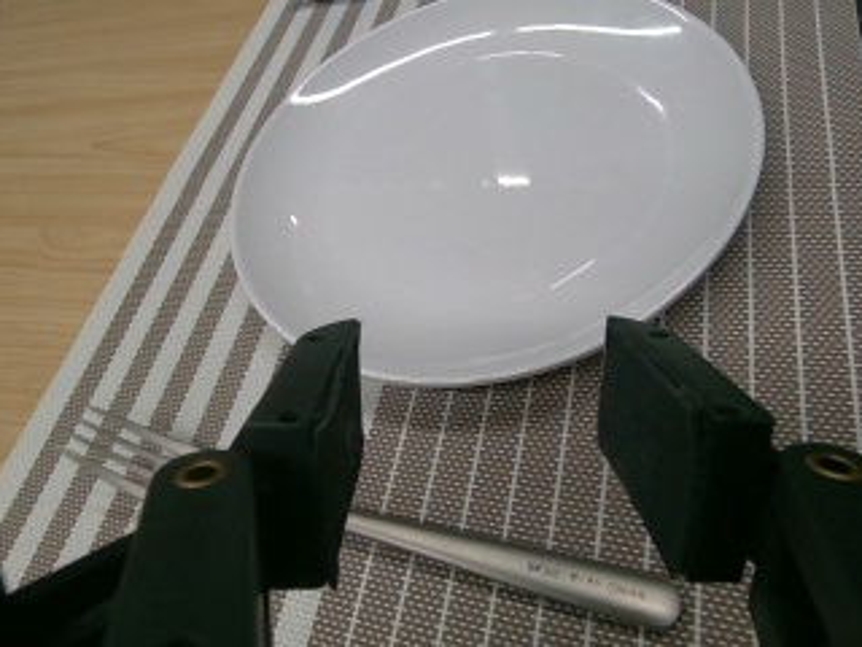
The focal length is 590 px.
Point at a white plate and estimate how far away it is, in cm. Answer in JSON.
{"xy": [494, 192], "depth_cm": 23.2}
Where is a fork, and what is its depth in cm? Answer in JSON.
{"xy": [623, 594], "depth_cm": 14.7}
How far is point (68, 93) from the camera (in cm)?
36.9
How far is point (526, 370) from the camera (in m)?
0.17
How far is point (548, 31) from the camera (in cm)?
26.3
